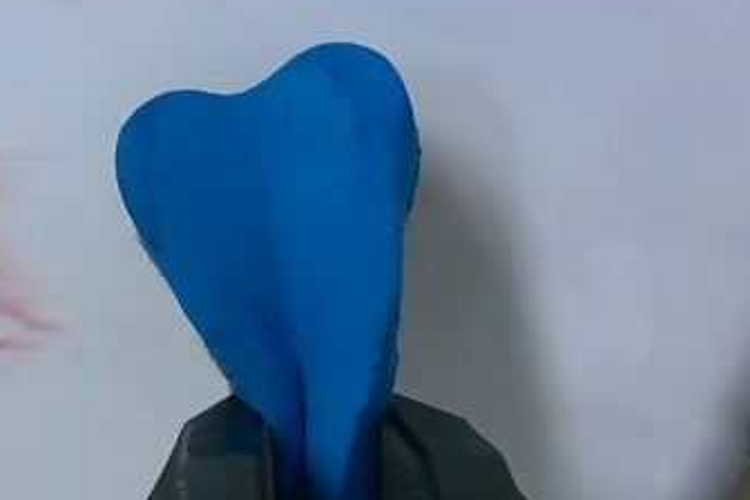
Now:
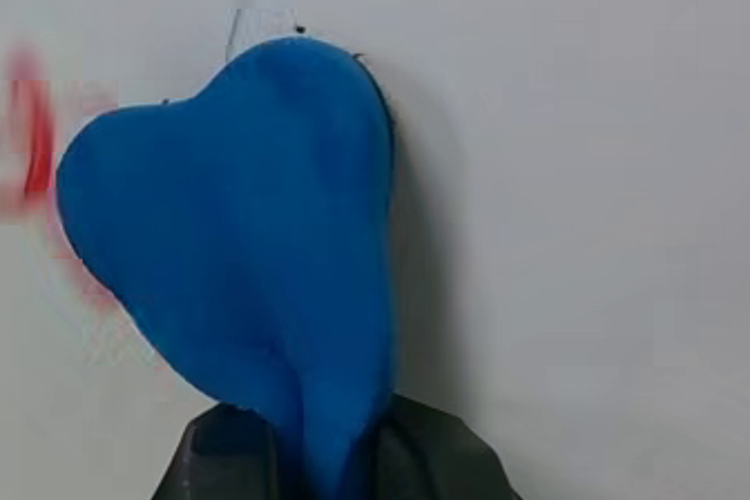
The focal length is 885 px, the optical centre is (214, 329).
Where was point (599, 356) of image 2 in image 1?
[109, 271]
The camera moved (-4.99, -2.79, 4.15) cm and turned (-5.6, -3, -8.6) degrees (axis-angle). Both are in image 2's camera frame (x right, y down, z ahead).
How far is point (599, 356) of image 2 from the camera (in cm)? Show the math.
In image 1: (109, 271)
Lens distortion: small
Without the rotation = (109, 271) rotated by (5.6, 3, 8.6) degrees = (171, 172)
Disparity in x = 171 - 599 = -428 px
Pixels from centre = 171 - 214 = -43 px
Depth = (focal length * move right - pixels from centre * move ahead) / disparity = (885 * (-4.99) - (-43) * 4.15) / (-428) = (-4416.15 - (-178.45)) / (-428) = -4237.7 / (-428) = 9.9 cm
